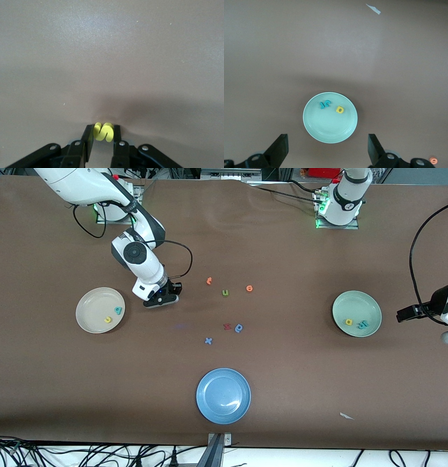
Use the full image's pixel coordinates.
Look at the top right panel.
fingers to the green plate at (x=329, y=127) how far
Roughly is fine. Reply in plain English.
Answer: 368 millimeters.
